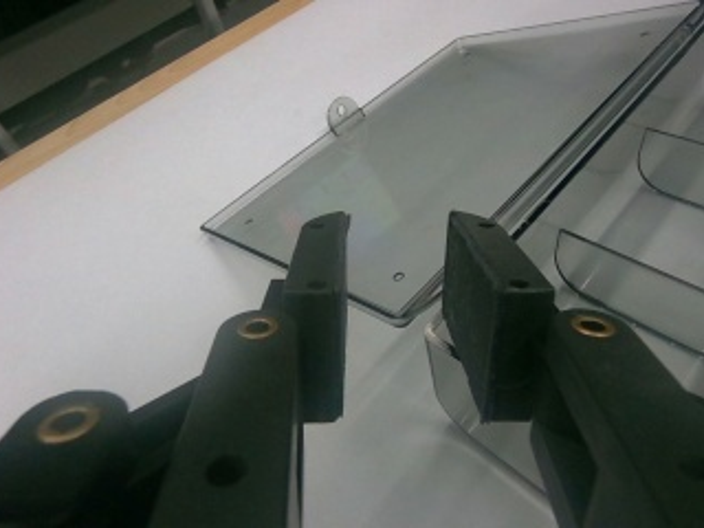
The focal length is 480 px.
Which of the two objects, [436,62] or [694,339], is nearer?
[694,339]

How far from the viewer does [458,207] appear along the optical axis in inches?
7.49

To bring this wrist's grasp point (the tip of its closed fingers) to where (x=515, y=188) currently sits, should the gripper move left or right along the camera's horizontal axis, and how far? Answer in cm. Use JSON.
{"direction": "right", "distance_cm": 5.3}

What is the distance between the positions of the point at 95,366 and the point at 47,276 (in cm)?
6.3

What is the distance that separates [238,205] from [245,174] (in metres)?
0.023

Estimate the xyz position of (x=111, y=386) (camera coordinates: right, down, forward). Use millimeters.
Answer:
(-83, 42, 167)

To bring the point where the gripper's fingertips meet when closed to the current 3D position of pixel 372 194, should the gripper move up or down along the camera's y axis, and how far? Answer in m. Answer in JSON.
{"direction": "up", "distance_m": 0.032}

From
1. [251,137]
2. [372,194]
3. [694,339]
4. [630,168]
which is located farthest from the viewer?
[251,137]

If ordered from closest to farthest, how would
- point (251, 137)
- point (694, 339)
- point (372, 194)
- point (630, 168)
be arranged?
1. point (694, 339)
2. point (630, 168)
3. point (372, 194)
4. point (251, 137)

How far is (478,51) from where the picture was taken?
267mm

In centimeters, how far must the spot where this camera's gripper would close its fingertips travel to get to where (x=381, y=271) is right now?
6.5

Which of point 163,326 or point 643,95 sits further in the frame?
point 163,326

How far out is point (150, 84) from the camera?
14.04 inches

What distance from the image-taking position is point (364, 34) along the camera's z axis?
30.5 cm

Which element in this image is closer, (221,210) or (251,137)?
(221,210)

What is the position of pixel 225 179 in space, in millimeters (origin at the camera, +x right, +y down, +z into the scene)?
(-61, -41, 232)

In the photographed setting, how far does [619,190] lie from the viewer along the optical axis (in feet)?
0.571

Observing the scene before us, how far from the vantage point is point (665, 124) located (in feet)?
0.596

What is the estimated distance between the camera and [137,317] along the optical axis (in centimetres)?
18.5

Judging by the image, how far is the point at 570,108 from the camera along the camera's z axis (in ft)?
0.715

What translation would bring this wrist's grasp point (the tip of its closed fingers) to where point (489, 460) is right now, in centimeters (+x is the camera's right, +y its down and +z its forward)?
(2.4, 5.1, 1.7)

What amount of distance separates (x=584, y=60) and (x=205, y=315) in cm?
22.3

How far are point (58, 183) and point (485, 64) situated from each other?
237 mm

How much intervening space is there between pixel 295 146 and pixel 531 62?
132 mm

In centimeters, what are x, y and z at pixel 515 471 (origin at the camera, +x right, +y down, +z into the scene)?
(4.3, 5.5, 12.4)

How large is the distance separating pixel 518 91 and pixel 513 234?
151mm

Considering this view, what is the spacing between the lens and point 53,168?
26.7 centimetres
